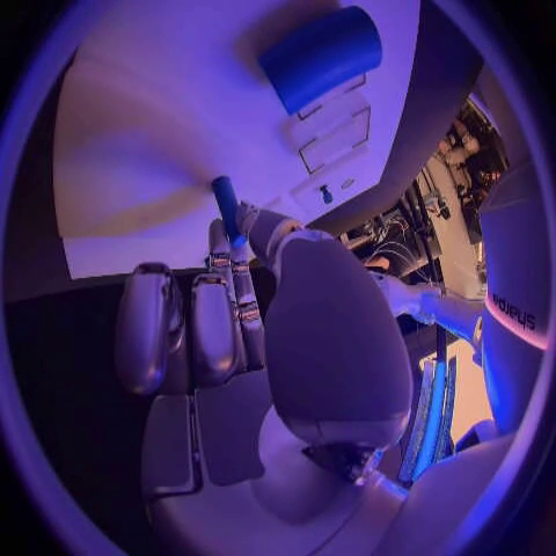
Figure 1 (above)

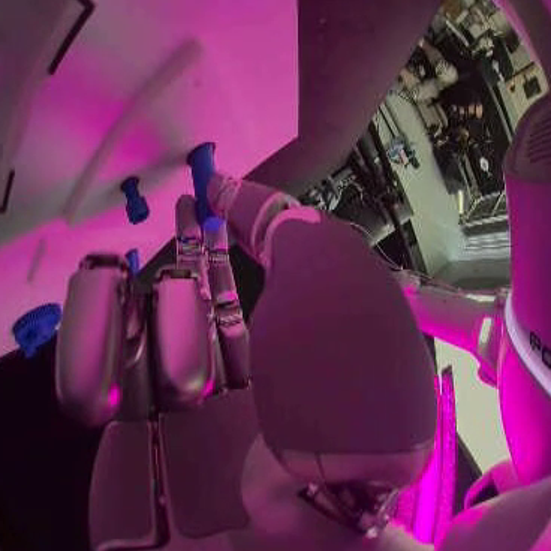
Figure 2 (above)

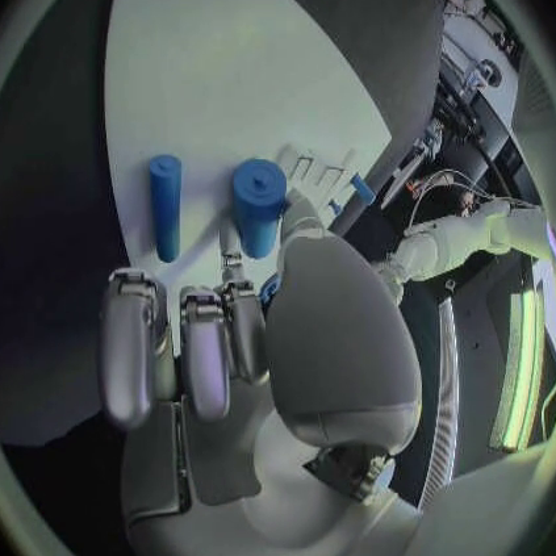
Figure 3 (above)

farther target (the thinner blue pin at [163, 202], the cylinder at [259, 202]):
cylinder
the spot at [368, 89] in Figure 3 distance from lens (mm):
117
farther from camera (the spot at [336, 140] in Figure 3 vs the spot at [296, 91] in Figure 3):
spot at [336, 140] in Figure 3
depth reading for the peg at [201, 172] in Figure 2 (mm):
113
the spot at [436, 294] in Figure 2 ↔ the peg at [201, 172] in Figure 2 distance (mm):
518
